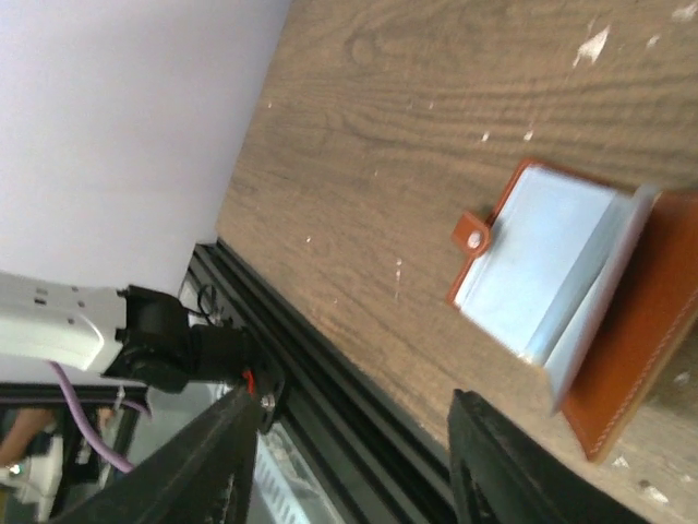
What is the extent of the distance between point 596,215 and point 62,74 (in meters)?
0.651

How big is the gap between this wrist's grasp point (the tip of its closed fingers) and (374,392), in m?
0.244

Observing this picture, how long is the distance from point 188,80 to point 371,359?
531mm

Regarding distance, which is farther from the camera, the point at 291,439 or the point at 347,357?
the point at 291,439

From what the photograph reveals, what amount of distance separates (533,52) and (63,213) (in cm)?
63.5

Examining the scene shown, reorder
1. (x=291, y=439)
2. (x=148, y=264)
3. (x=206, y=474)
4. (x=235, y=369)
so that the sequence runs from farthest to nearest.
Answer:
(x=148, y=264)
(x=235, y=369)
(x=291, y=439)
(x=206, y=474)

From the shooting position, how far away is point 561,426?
21.7 cm

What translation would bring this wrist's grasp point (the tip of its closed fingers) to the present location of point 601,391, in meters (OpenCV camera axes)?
(0.097, 0.016, 0.068)

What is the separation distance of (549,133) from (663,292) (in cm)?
13.5

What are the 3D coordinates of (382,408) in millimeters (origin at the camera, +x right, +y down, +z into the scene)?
(27, 110, 319)

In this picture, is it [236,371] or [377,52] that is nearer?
[377,52]

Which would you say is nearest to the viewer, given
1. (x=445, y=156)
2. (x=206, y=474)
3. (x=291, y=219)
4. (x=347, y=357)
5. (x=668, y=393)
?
(x=206, y=474)

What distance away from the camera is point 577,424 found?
0.171 metres

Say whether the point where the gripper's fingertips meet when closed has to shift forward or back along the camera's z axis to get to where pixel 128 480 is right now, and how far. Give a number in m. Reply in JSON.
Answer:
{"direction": "back", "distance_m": 0.038}

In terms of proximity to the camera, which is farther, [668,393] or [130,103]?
[130,103]

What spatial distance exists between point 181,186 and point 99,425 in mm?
680

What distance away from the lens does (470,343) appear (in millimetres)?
269

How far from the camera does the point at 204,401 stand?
557mm

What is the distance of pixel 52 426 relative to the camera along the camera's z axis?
48.83 inches

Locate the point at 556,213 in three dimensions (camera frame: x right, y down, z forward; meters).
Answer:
(0.113, -0.026, 0.228)

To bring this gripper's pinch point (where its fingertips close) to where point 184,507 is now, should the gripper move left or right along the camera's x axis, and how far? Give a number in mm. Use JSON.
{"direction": "left", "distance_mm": 23}

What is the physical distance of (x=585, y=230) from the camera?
0.213 metres

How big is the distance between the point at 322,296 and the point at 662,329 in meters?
0.291

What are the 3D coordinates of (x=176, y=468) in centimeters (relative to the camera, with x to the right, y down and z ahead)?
(-2.4, 3.0, 6.0)

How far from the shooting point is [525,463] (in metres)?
0.062

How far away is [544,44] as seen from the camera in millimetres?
271

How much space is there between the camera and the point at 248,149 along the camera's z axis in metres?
0.634
